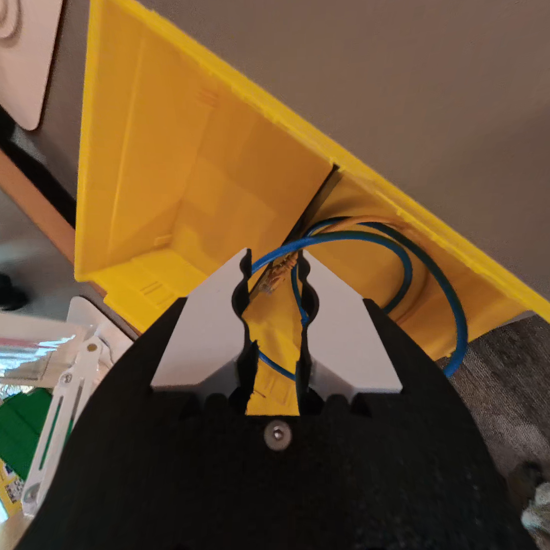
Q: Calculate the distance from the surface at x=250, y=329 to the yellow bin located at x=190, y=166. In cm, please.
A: 19.0 cm
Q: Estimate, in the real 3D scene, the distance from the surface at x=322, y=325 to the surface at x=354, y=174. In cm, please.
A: 7.5 cm
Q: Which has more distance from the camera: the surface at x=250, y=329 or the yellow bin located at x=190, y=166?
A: the surface at x=250, y=329
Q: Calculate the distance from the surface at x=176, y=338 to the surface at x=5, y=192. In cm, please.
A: 34.9 cm
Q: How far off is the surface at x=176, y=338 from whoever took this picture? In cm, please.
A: 7.5 cm
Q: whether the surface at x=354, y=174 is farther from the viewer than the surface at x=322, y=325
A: yes
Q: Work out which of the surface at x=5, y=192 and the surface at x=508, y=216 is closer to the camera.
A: the surface at x=508, y=216
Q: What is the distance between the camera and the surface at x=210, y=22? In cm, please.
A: 18.8 cm
